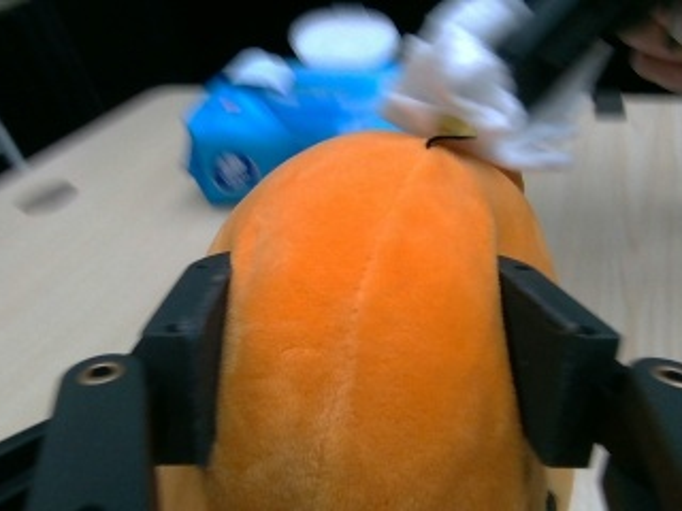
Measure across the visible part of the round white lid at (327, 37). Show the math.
Real span ≈ 9.4 cm
Edges: (288, 37), (399, 37)
Span in pixels = 399 − 288 = 111 px
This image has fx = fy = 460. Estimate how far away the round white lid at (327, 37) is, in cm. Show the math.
Distance from the camera = focal length × real span ÷ span in pixels = 460 × 9.4 ÷ 111 = 39.0 cm
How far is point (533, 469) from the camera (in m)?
0.08
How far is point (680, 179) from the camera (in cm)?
28.6
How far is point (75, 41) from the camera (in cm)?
143.9
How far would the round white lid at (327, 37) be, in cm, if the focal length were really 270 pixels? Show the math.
Distance from the camera = focal length × real span ÷ span in pixels = 270 × 9.4 ÷ 111 = 22.9 cm
